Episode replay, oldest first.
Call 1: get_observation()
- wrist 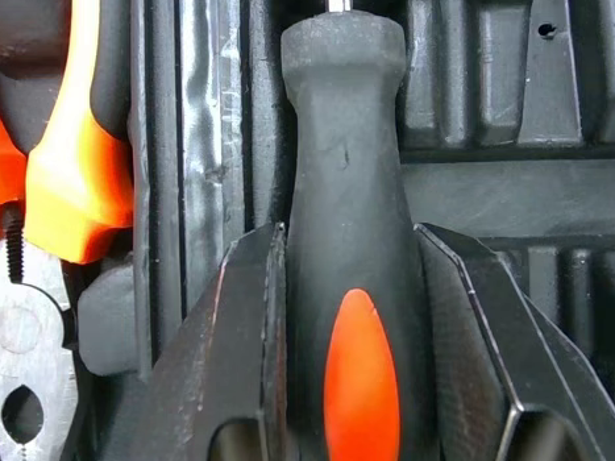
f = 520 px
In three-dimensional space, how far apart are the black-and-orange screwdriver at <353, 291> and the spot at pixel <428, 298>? 1.5 cm
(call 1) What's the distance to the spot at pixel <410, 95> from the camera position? 10.0 cm
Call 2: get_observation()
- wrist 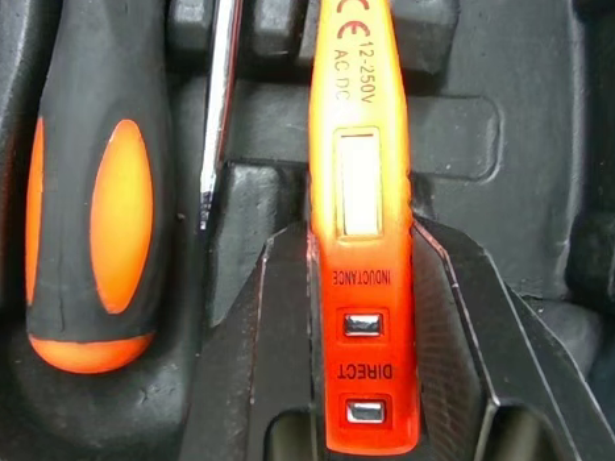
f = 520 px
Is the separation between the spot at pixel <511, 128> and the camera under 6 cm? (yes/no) no
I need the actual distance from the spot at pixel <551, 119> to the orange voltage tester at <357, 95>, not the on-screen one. 5.2 cm
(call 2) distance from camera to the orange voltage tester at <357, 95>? 9.3 cm
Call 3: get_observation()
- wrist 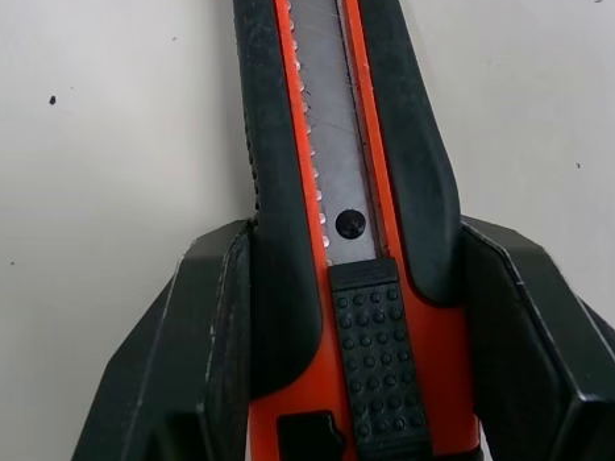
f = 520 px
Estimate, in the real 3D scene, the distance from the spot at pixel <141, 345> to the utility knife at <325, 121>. 4.8 cm
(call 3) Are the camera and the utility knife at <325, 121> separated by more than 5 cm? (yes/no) yes
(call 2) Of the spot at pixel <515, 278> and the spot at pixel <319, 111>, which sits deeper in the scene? the spot at pixel <515, 278>
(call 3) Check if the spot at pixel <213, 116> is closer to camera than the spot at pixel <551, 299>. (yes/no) no
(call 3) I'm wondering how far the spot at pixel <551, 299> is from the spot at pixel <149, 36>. 9.5 cm
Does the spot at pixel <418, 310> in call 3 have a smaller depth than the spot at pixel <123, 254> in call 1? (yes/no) yes
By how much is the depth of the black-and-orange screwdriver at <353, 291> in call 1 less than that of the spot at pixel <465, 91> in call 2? 3.0 cm
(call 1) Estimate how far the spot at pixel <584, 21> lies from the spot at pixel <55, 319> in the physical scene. 12.2 cm
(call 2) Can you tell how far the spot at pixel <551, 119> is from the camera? 11.5 cm
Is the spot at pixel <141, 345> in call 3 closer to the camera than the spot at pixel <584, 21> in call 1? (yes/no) yes
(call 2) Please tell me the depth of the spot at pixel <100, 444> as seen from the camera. 10.8 cm
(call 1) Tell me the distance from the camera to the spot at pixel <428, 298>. 8.9 cm
